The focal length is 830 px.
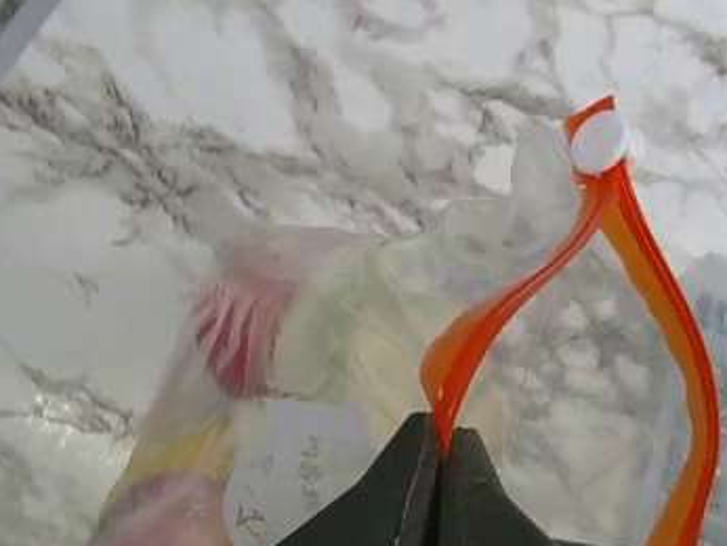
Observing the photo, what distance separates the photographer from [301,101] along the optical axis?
0.485 meters

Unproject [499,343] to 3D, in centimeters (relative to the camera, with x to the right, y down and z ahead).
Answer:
(7.7, 4.0, 46.1)

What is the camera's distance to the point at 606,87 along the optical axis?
540 millimetres

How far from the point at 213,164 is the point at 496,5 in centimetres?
21.7

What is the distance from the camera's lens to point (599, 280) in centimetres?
48.9

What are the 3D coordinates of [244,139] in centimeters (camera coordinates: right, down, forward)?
(-6.3, -7.2, 46.9)

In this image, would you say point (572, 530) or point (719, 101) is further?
point (719, 101)

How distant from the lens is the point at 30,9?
47.5 centimetres

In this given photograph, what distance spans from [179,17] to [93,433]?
9.20 inches

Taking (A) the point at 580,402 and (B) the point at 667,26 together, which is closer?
(A) the point at 580,402

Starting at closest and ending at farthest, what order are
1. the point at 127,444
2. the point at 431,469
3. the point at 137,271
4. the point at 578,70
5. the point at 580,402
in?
the point at 431,469, the point at 127,444, the point at 137,271, the point at 580,402, the point at 578,70

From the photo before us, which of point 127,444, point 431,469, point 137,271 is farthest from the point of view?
point 137,271

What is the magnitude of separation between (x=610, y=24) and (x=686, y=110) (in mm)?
78

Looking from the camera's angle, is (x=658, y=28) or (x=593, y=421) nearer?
(x=593, y=421)

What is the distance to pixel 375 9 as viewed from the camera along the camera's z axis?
517mm

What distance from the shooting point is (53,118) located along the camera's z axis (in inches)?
17.70

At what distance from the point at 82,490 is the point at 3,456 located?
0.038 m

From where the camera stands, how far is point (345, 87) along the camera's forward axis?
0.494 metres

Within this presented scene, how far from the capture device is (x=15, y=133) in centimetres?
44.3

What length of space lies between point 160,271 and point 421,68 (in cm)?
20.0

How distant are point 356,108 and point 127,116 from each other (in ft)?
0.407

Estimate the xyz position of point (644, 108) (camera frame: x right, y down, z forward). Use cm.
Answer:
(18.8, -11.0, 54.0)

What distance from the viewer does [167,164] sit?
45.5cm
